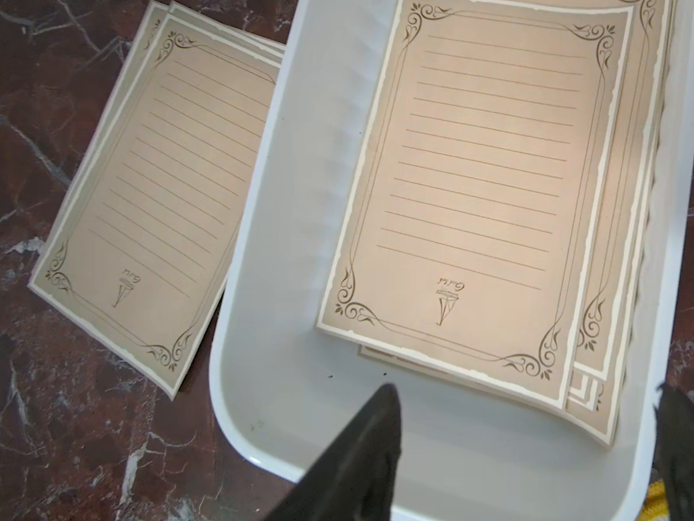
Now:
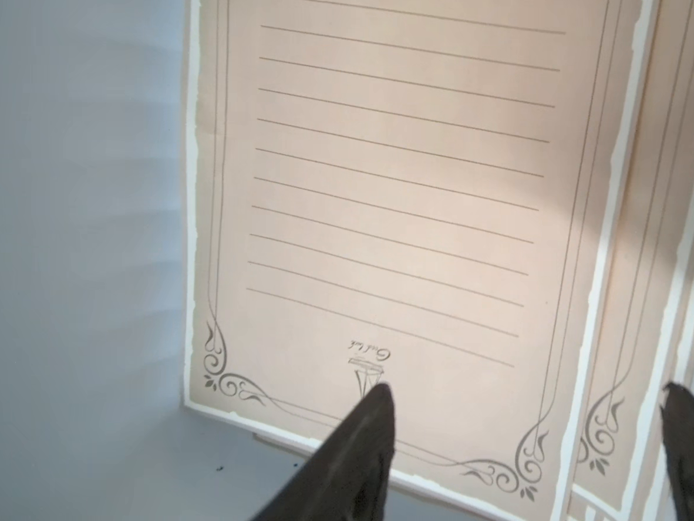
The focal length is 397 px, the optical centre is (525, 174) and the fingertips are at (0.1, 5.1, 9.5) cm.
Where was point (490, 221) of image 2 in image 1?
[532, 203]
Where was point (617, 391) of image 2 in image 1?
[601, 295]
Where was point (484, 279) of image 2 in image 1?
[526, 237]
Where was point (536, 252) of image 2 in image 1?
[557, 220]
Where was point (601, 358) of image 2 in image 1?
[592, 277]
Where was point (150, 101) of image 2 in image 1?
[345, 132]
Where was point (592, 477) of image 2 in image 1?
[586, 354]
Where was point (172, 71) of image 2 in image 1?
[360, 118]
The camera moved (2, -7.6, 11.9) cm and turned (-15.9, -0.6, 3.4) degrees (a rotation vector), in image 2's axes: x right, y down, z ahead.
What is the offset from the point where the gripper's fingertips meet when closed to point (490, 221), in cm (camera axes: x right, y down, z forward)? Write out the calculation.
Same point in image 1: (532, 203)
Lens distortion: small
Without the rotation = (532, 203) rotated by (15.9, 0.6, -3.4) degrees = (535, 91)
Shift in y = 91 - 221 = -130 px
Pixels from centre = 91 - 174 = -83 px
Depth = (focal length × move down - pixels from centre × move ahead) / shift = (397 × (-7.6) - (-83) × 11.9) / (-130) = (-3017.2 - (-987.7)) / (-130) = -2029.5 / (-130) = 15.6 cm
Right of the camera = (x - centre x) × depth / focal length = (490 - 525) × 15.6 / 397 = -1.4 cm
Down from the camera = (y - centre y) × depth / focal length = (221 - 174) × 15.6 / 397 = 1.8 cm
From the fingertips = (right, down, depth) - fingertips = (-1.4, 1.8, 15.6) - (0.1, 5.1, 9.5) = (-1.5, -3.3, 6.1) cm
Would closing now pinch that exact spot? no
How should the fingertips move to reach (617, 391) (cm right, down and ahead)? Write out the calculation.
Same point in image 1: (601, 295)
Lens distortion: small
Without the rotation = (601, 295) rotated by (15.9, 0.6, -3.4) degrees = (606, 177)
Shift in y = 177 - 391 = -214 px
Pixels from centre = 177 - 174 = 3 px
Depth = (focal length × move down - pixels from centre × move ahead) / shift = (397 × (-7.6) - 3 × 11.9) / (-214) = (-3017.2 - 35.7) / (-214) = -3052.9 / (-214) = 14.3 cm
Right of the camera ≈ 3.3 cm
Down from the camera ≈ 7.3 cm
From the fingertips = (right, down, depth) - fingertips = (3.3, 7.3, 14.3) - (0.1, 5.1, 9.5) = (3.2, 2.2, 4.8) cm
Would closing now pinch that exact spot? no
